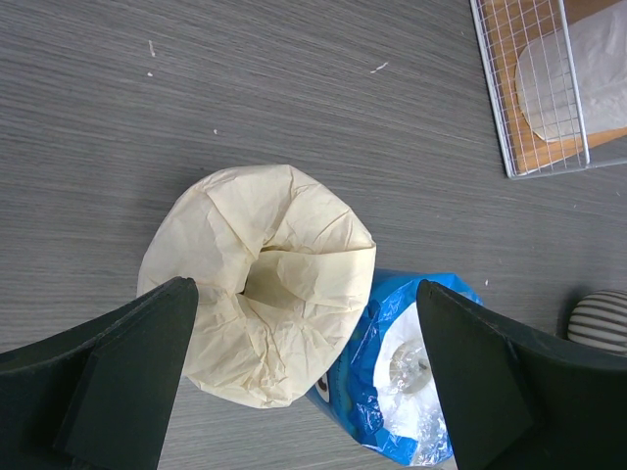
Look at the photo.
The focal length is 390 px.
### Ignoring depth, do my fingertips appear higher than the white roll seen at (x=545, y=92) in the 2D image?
No.

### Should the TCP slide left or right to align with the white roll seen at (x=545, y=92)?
I'm going with right.

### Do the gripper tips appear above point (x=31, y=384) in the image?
Yes.

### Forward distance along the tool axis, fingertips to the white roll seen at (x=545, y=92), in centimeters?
25 cm from the fingertips.

